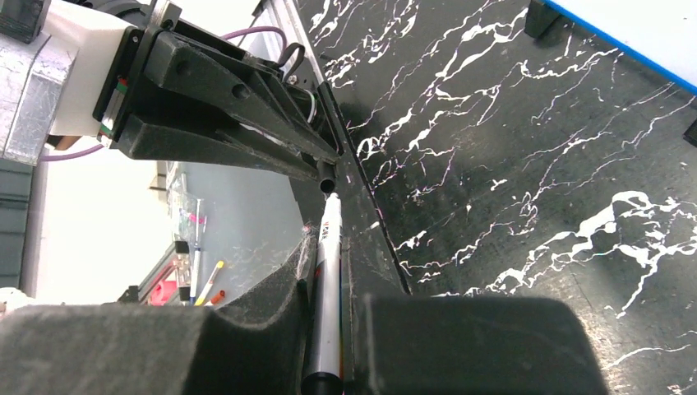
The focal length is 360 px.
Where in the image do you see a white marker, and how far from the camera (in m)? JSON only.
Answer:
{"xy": [329, 222], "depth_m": 0.160}

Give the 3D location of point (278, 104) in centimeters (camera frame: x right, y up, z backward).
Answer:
(-4.5, 6.1, -22.7)

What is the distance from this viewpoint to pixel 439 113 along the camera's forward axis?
37.7cm

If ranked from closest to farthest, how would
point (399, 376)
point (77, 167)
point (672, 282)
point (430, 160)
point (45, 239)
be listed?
point (399, 376), point (672, 282), point (430, 160), point (45, 239), point (77, 167)

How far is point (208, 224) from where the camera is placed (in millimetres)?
733

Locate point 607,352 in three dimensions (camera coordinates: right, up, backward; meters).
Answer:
(0.185, -0.108, -0.252)

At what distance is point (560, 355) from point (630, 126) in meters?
0.304

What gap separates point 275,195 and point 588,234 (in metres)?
0.428

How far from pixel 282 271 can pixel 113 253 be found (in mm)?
2342

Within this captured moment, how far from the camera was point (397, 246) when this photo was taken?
392 millimetres

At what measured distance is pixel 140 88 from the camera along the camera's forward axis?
169 mm

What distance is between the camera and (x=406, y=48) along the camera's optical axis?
1.377 ft

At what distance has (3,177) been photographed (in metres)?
1.872

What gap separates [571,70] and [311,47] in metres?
0.384

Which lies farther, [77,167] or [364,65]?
[77,167]

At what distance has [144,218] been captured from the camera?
87.62 inches

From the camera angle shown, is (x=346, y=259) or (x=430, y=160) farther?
(x=430, y=160)

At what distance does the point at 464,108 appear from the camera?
1.167 ft
